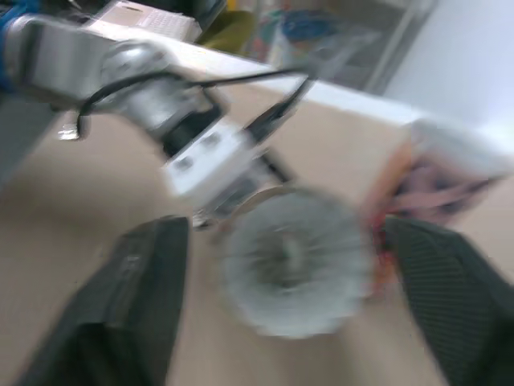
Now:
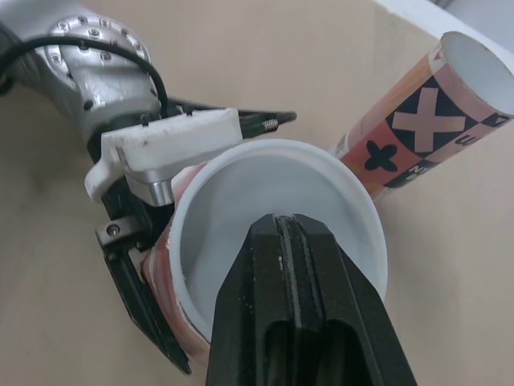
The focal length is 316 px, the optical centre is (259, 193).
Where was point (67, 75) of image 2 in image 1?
moved
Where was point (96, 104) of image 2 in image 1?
moved
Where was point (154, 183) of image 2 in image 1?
moved
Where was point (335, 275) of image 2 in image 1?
on the gripper
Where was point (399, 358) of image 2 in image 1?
on the gripper
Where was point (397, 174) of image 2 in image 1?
hidden
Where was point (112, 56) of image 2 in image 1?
moved
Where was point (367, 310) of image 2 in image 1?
on the gripper
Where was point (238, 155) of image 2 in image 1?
moved
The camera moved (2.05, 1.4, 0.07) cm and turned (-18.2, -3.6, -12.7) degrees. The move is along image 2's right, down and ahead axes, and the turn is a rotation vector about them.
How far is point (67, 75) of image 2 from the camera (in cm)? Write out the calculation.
Match in image 1: it moved, so can't triangulate
Depth by eye ~ 17.3 cm
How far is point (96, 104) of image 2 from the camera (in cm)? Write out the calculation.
Match in image 1: it moved, so can't triangulate
Depth by eye ~ 17.4 cm
